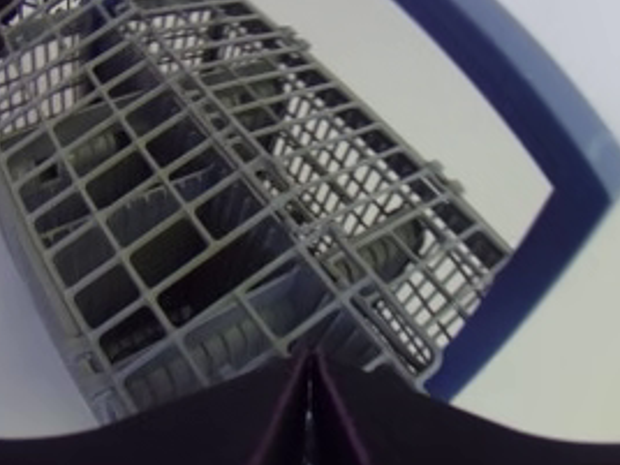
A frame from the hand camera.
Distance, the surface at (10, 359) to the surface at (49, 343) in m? Approximately 0.023 m
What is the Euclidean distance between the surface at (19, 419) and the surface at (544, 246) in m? Approximately 0.231 m
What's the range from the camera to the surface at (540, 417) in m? Approximately 0.289 m
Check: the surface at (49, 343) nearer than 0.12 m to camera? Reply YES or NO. NO
